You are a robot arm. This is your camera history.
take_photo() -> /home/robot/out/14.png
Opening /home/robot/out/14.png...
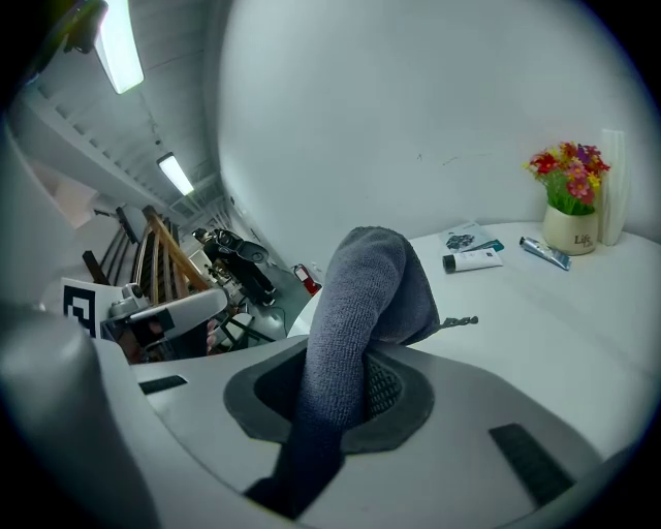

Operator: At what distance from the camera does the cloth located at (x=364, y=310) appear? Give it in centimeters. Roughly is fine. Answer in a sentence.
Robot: Looking through the camera, the cloth located at (x=364, y=310) is about 8 cm away.
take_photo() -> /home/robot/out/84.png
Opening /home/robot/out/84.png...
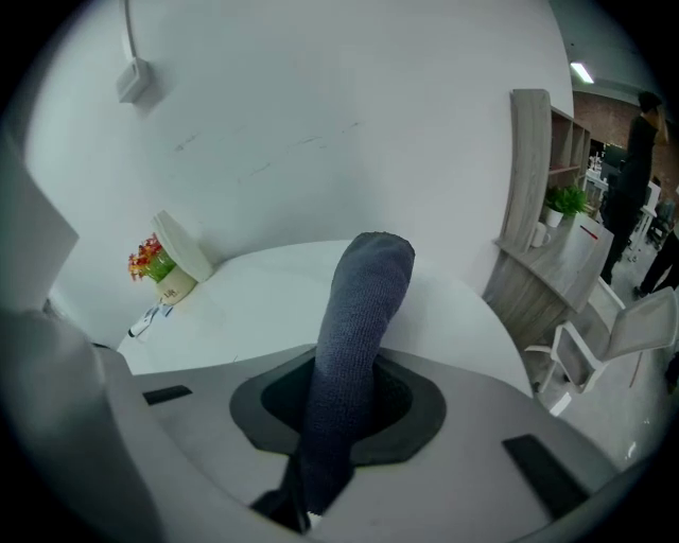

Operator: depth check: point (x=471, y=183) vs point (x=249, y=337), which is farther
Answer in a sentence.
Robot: Between point (x=471, y=183) and point (x=249, y=337), the object deeper in the scene is point (x=471, y=183).
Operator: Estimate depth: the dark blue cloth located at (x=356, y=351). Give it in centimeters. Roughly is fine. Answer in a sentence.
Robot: The distance between the lens and the dark blue cloth located at (x=356, y=351) is 7 cm.
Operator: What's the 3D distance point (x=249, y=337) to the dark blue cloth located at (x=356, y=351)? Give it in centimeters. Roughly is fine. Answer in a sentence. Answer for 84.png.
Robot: The segment joining point (x=249, y=337) and the dark blue cloth located at (x=356, y=351) has a length of 17 cm.
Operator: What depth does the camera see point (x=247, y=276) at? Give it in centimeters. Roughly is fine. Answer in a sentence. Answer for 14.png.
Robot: In camera coordinates, point (x=247, y=276) has a depth of 230 cm.
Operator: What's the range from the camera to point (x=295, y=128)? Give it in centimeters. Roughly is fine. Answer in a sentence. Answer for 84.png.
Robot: The estimated depth of point (x=295, y=128) from the camera is 26 cm.
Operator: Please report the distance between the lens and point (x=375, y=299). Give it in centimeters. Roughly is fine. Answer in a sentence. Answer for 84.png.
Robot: Looking through the camera, point (x=375, y=299) is about 9 cm away.
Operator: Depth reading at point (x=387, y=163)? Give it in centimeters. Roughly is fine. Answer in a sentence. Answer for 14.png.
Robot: Looking through the camera, point (x=387, y=163) is about 42 cm away.
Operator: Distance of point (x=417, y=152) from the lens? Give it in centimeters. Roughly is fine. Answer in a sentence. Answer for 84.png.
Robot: The camera is separated from point (x=417, y=152) by 32 cm.
